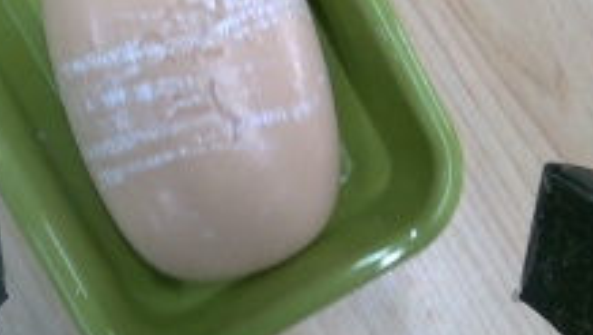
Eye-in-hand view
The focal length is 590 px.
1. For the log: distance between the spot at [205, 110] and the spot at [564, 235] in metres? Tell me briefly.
The actual distance between the spot at [205, 110] and the spot at [564, 235] is close to 0.068m.
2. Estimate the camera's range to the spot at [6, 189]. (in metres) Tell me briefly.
Measured from the camera, the spot at [6, 189] is 0.116m away.
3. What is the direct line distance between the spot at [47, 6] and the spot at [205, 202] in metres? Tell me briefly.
Measured in 3D, the distance from the spot at [47, 6] to the spot at [205, 202] is 0.053m.
